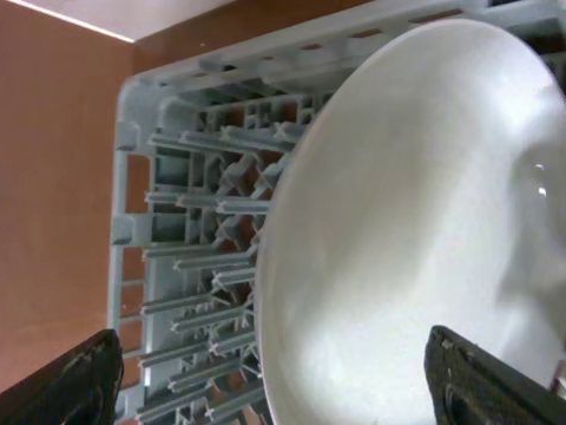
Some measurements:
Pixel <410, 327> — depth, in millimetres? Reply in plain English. The camera sees pixel <410, 327> at a depth of 164 mm.
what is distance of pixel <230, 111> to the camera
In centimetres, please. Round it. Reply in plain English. The camera sees pixel <230, 111> at a depth of 40 cm.
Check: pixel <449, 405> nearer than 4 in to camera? Yes
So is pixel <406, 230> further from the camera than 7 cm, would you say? Yes
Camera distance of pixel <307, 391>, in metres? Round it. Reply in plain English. Pixel <307, 391> lies at roughly 0.13 m from the camera.
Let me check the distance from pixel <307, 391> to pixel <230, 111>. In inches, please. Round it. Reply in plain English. The estimated distance from pixel <230, 111> to pixel <307, 391> is 13 in.
